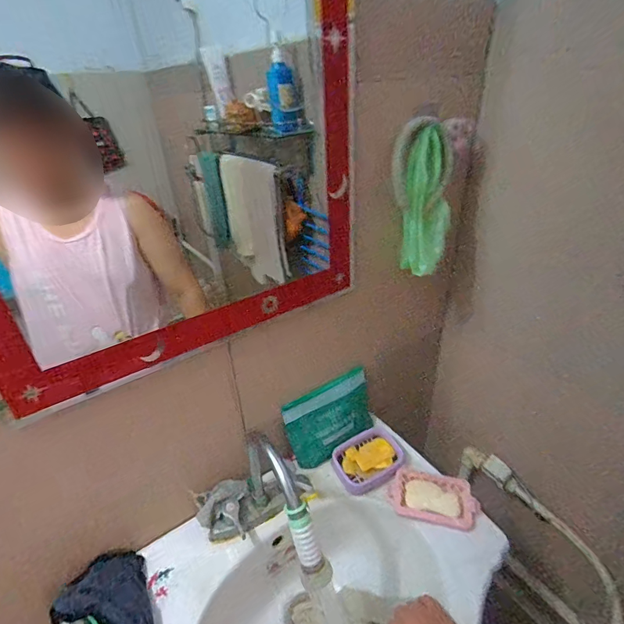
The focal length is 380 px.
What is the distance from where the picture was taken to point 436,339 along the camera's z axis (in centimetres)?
92.1

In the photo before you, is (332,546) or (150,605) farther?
(332,546)

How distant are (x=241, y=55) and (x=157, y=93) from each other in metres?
0.988

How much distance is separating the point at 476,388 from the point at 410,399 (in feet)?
0.621

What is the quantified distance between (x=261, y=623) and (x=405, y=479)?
1.092 feet

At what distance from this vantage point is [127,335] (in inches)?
34.88

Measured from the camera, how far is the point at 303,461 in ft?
2.383

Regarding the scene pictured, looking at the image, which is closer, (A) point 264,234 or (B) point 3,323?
(B) point 3,323

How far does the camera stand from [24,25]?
1.593 m

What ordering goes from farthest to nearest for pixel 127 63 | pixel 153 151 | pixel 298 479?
1. pixel 153 151
2. pixel 127 63
3. pixel 298 479

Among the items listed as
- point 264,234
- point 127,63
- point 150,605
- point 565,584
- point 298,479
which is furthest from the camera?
point 127,63

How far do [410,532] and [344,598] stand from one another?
0.152 meters

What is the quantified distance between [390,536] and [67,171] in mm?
940

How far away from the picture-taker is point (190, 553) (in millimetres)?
616

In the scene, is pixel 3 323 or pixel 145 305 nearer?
pixel 3 323

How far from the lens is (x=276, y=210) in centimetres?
111.0

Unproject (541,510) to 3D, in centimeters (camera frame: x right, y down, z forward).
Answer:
(46.4, 40.2, 77.8)

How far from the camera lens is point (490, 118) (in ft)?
2.077

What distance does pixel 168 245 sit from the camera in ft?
3.270

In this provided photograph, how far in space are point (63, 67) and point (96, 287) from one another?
4.991 feet

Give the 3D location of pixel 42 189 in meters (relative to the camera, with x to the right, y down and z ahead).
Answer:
(-0.547, -0.250, 0.782)

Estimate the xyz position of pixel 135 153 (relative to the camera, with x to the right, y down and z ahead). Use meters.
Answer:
(-0.944, -0.845, 2.055)

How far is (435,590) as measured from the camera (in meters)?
0.621
